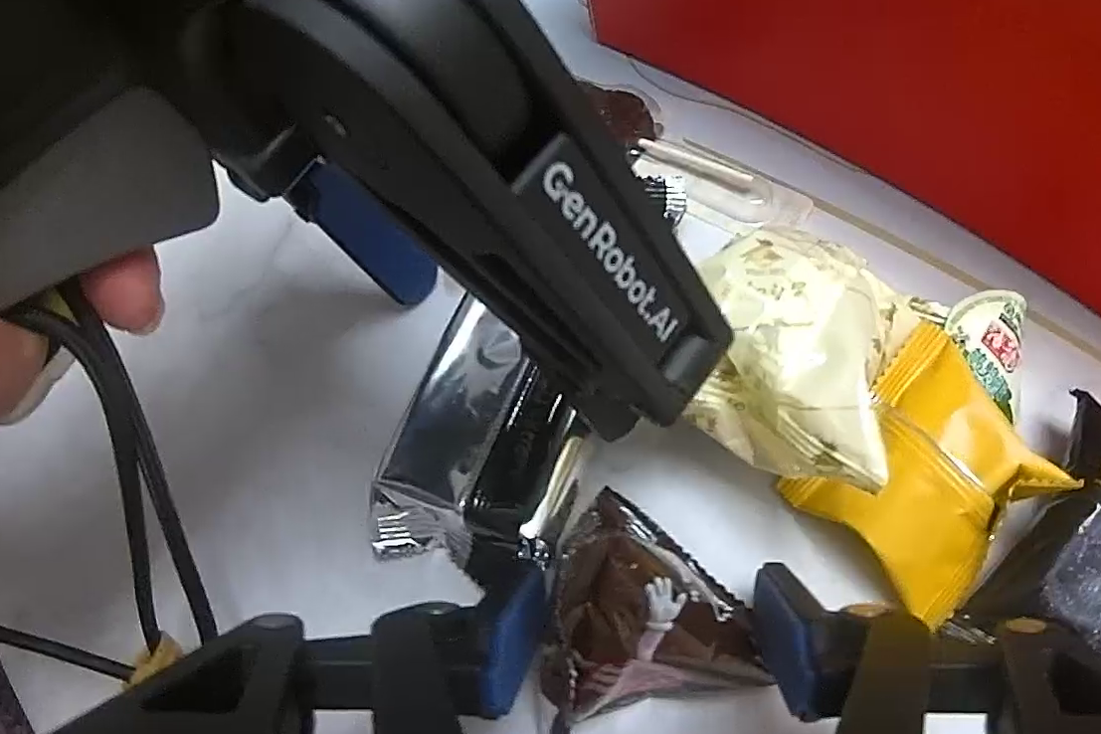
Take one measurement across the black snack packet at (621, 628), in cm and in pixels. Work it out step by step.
Physical size: about 3.7 cm
Endpoints: (580, 516), (646, 695)
Size in pixels = sqrt((646 - 580)^2 + (695 - 516)^2) = 191 px
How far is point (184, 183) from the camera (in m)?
0.094
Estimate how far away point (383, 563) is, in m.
0.185
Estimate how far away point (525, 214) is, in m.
0.083
